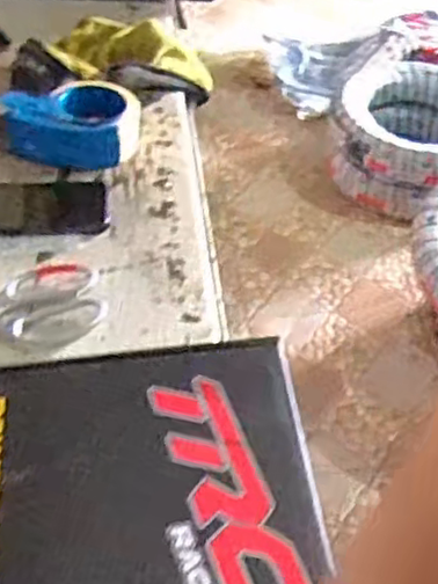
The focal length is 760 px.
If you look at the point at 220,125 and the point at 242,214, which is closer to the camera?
the point at 242,214

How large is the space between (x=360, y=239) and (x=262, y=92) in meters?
0.695

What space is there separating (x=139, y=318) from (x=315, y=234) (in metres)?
1.308

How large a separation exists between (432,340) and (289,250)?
1.406 feet

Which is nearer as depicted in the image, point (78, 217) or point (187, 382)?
point (187, 382)

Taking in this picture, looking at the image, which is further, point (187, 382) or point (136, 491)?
point (187, 382)

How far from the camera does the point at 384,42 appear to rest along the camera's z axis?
2.480 metres

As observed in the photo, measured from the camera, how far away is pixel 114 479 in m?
0.482

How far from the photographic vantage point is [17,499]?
474mm

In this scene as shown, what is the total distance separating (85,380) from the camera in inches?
20.78

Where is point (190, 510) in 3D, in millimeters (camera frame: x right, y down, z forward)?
(-16, 130, 463)

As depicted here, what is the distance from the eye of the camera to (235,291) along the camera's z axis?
1832mm

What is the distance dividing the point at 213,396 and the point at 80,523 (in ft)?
0.380

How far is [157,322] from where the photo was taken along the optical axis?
74.4cm

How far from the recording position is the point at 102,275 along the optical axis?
777 mm

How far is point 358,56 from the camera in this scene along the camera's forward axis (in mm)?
2518

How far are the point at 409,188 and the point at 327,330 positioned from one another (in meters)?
0.482

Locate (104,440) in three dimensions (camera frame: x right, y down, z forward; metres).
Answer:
(-0.072, 0.095, 0.499)

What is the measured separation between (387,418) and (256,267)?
20.03 inches

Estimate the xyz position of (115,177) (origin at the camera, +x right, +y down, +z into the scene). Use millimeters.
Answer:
(-120, -133, 888)

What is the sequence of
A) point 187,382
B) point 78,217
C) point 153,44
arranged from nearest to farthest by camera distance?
point 187,382 < point 78,217 < point 153,44

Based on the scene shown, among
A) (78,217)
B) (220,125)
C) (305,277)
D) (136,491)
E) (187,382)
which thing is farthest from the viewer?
(220,125)

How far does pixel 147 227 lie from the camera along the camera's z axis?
832mm
